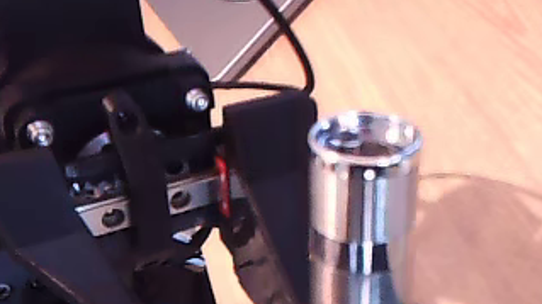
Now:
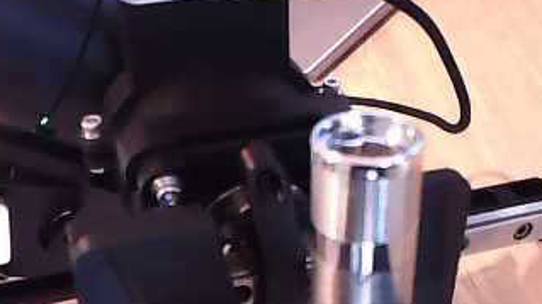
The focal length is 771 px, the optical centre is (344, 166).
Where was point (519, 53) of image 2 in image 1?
[408, 45]
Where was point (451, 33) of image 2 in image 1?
[347, 31]
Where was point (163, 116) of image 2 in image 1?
moved
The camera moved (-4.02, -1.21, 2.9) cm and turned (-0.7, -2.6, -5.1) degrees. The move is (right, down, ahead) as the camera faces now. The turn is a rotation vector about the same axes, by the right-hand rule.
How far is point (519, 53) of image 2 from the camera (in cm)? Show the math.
Match in image 1: (408, 45)
Lens distortion: small
Corrected for the turn = (408, 45) rotated by (0.7, 2.6, 5.1) degrees = (455, 42)
Parallax in x = 455 − 519 = -64 px
Pixels from centre = 455 − 344 = 111 px
Depth = (focal length × move right − pixels from centre × move ahead) / parallax = (771 × (-4.02) − 111 × 2.9) / (-64) = (-3099.42 − 321.9) / (-64) = -3421.32 / (-64) = 53.5 cm
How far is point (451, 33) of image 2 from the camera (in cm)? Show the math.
Match in image 1: (347, 31)
Lens distortion: small
Corrected for the turn = (347, 31) rotated by (0.7, 2.6, 5.1) degrees = (394, 23)
Parallax in x = 394 − 451 = -57 px
Pixels from centre = 394 − 344 = 50 px
Depth = (focal length × move right − pixels from centre × move ahead) / parallax = (771 × (-4.02) − 50 × 2.9) / (-57) = (-3099.42 − 145) / (-57) = -3244.42 / (-57) = 56.9 cm
